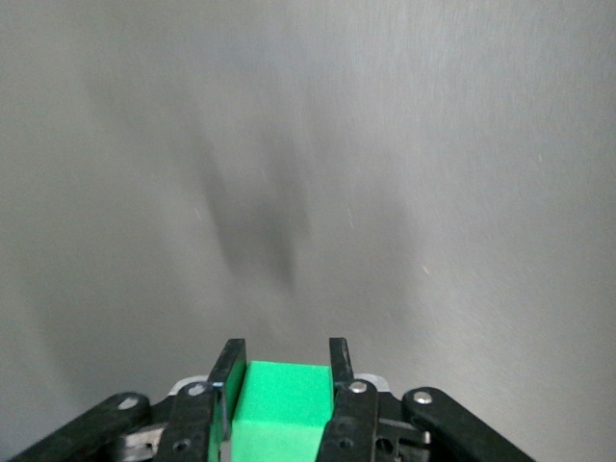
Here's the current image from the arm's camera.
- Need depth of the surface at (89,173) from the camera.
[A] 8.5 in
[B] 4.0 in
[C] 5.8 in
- [A]
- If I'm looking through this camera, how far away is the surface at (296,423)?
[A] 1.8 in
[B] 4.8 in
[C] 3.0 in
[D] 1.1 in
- [B]
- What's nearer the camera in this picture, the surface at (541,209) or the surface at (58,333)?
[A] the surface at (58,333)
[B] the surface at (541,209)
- [B]
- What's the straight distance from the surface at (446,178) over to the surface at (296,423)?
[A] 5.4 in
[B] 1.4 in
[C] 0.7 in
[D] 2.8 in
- [A]
